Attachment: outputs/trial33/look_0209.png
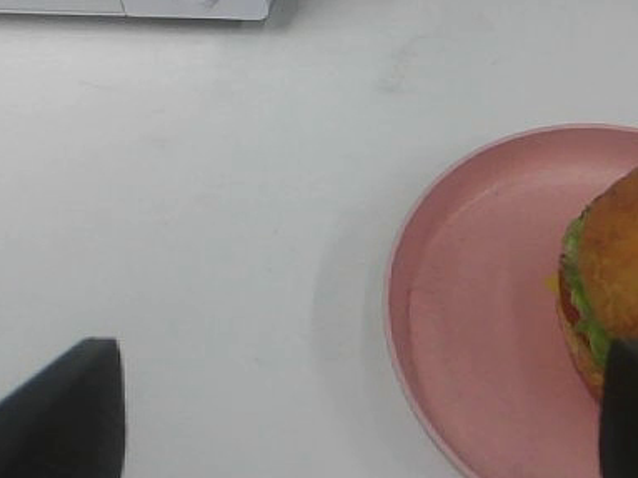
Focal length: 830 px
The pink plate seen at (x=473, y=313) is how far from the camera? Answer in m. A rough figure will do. 0.40 metres
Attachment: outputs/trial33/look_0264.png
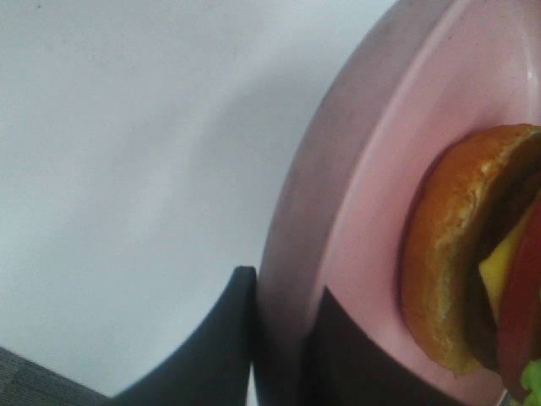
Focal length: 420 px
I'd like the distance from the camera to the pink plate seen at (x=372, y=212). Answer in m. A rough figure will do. 0.14 metres
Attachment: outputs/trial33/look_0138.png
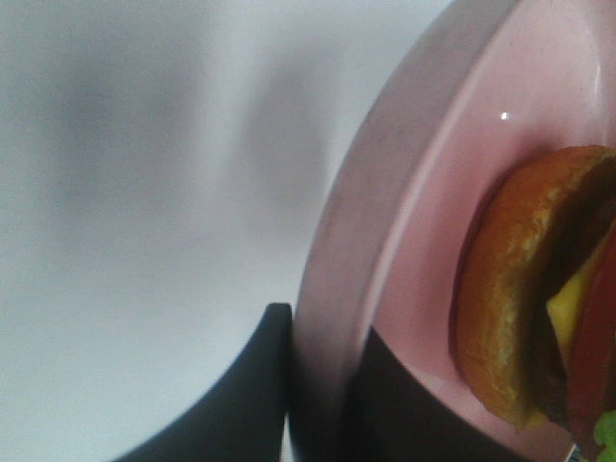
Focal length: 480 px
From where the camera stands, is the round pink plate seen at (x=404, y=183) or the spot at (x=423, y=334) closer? the round pink plate seen at (x=404, y=183)
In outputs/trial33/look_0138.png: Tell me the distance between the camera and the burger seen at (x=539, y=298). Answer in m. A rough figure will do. 0.14 metres
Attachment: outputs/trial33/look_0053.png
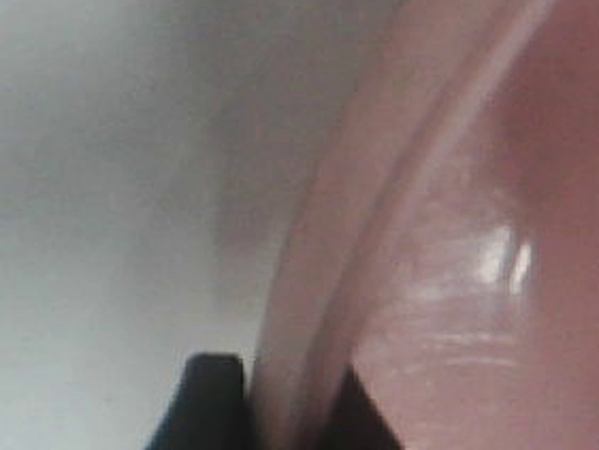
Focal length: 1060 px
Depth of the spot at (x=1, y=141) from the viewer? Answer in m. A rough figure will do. 0.13 metres
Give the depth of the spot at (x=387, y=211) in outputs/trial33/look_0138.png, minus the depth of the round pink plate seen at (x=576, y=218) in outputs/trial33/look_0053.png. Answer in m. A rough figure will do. -0.06 metres
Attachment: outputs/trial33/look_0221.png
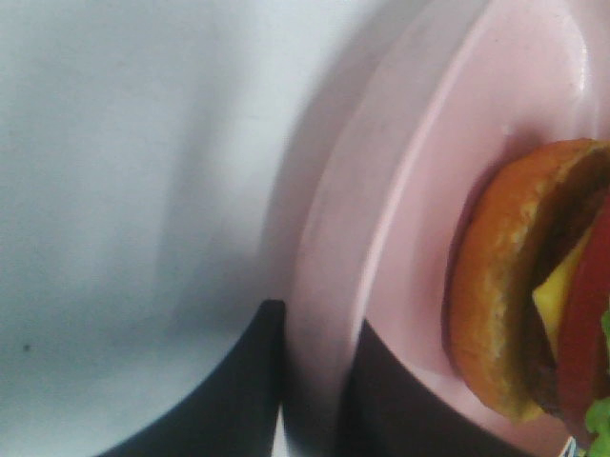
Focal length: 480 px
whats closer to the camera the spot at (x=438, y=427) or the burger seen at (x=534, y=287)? the spot at (x=438, y=427)
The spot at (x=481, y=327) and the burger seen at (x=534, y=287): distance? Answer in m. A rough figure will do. 0.02 metres
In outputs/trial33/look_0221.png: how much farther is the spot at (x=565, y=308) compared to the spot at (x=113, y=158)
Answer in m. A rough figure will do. 0.03 metres
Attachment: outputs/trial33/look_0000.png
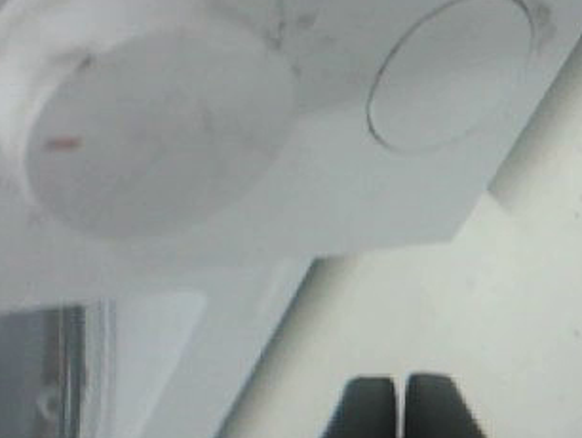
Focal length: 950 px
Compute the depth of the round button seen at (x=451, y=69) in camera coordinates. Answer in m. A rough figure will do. 0.16 metres
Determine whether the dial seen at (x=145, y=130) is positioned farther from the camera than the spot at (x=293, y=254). no
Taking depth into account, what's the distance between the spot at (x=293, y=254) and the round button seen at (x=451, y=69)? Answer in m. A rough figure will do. 0.05 metres
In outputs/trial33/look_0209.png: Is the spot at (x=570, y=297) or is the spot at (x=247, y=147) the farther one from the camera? the spot at (x=247, y=147)
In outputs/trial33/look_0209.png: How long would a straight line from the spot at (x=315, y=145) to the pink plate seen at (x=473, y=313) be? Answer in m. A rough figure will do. 0.14 metres
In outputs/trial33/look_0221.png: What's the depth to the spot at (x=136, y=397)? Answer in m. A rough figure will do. 0.11 metres
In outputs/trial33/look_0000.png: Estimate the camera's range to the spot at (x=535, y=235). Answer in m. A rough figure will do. 0.21 metres
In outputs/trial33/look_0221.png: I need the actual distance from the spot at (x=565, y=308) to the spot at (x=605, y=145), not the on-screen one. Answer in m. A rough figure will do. 0.05 metres
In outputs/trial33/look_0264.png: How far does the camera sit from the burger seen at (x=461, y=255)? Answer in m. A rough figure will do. 0.14 metres
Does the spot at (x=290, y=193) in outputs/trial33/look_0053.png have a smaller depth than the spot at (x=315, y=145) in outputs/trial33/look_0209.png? yes
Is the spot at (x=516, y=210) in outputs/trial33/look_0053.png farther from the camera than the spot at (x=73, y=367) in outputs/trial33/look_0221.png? yes
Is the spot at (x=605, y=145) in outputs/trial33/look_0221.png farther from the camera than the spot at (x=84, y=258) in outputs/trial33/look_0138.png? no
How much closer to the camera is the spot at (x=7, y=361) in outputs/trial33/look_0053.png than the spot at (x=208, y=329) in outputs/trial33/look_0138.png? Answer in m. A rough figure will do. 0.08 metres
